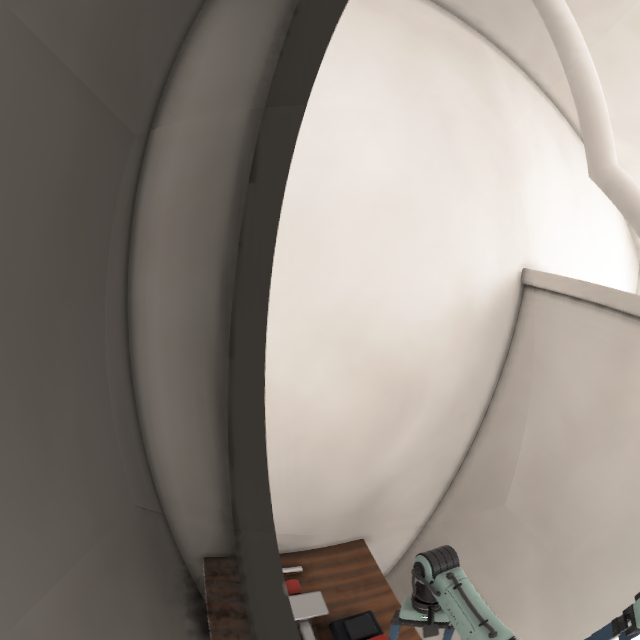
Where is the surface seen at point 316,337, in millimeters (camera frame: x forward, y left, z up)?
(431, 6, -28)

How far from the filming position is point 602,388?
0.337 meters

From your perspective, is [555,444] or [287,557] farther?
[287,557]

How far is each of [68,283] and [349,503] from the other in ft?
2.339

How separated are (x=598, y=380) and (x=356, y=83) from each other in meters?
0.736

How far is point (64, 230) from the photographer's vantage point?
14.8 centimetres

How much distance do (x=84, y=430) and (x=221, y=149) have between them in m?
0.384

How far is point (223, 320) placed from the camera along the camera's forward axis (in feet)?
1.246

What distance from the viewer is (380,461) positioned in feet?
1.853

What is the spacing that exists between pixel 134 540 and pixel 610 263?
200.9cm

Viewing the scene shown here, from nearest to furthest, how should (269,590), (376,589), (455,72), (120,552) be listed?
(269,590) → (120,552) → (455,72) → (376,589)

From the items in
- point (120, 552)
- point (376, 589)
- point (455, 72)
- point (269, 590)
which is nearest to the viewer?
point (269, 590)

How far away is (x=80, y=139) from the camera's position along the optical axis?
0.423 ft

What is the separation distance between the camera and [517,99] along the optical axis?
1.393ft

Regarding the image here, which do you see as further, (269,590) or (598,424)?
(598,424)

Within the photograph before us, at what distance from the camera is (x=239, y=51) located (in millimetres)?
264

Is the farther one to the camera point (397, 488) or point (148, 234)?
point (397, 488)

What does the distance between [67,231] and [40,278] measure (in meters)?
0.052

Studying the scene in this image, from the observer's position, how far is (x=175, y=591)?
335 mm

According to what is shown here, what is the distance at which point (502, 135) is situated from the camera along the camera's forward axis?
0.438m

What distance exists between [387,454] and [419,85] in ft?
2.557

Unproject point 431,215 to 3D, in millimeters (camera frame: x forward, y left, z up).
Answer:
(435, -198, 186)

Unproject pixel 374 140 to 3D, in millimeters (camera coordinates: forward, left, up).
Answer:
(369, -88, 289)
